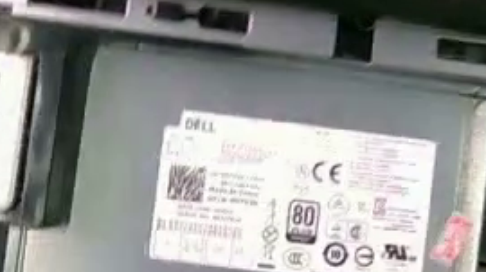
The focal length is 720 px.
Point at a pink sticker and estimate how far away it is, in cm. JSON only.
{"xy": [456, 235], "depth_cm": 20.3}
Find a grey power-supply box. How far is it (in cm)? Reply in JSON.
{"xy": [279, 199], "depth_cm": 20.3}
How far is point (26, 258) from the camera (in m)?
0.202
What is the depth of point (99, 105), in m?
0.203
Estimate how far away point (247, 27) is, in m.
0.195
